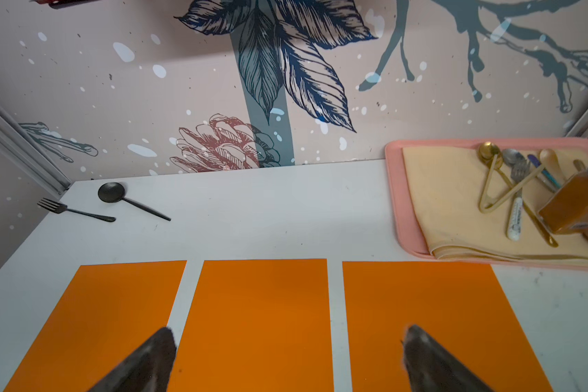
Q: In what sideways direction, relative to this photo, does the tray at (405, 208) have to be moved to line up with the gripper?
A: left
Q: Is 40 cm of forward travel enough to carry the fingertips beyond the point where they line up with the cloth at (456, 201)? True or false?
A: true
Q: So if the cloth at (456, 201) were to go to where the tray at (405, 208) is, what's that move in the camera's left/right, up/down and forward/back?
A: left: 8.4 cm, down: 1.0 cm and forward: 0.9 cm
